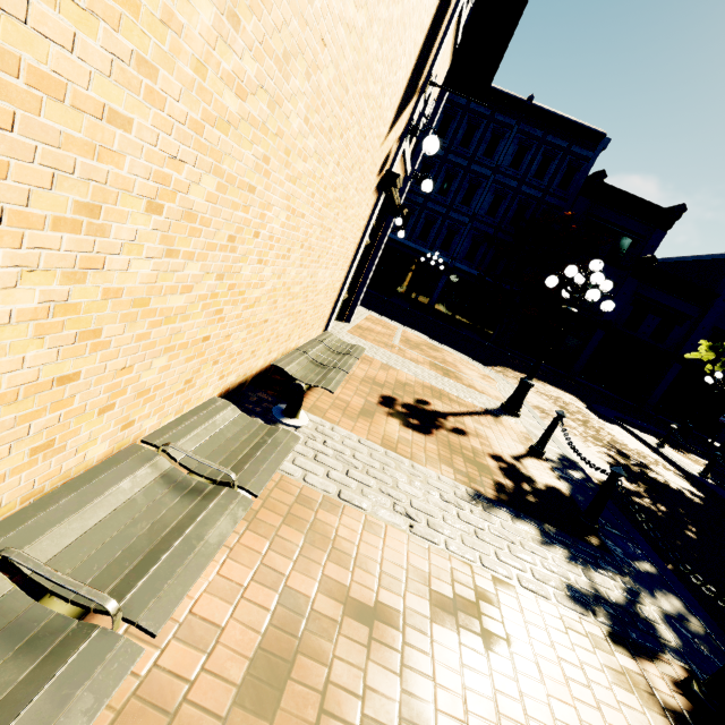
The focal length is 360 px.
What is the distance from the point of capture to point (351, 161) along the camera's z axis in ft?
14.2

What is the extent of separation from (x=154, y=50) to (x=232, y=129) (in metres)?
0.65

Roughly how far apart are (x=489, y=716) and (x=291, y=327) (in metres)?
4.23

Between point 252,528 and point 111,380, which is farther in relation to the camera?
point 252,528

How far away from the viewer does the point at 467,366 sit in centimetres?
1252

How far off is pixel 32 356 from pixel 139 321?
0.58 m

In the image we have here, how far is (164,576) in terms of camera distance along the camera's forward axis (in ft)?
4.56

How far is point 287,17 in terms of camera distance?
6.82 ft

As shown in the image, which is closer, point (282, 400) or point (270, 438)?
point (270, 438)

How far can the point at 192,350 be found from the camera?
8.87 feet

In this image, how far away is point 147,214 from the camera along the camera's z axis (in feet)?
5.72

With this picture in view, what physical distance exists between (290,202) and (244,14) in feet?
4.82

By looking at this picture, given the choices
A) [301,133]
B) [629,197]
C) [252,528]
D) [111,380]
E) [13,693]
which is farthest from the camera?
[629,197]

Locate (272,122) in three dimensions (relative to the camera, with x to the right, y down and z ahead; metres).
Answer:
(-0.60, -1.59, 2.40)

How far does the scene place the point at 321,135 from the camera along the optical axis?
3.21m

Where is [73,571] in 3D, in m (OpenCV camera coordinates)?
(-1.05, 0.76, 1.32)

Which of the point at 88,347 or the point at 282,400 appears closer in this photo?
the point at 88,347

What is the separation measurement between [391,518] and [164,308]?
2.44m

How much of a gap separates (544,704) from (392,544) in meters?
1.28

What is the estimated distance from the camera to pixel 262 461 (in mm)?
2246

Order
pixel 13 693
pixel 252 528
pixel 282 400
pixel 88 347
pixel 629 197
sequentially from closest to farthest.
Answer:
pixel 13 693 < pixel 88 347 < pixel 252 528 < pixel 282 400 < pixel 629 197

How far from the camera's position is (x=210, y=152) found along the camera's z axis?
77.3 inches

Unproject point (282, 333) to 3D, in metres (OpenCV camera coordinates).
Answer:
(-1.04, -0.38, 4.73)
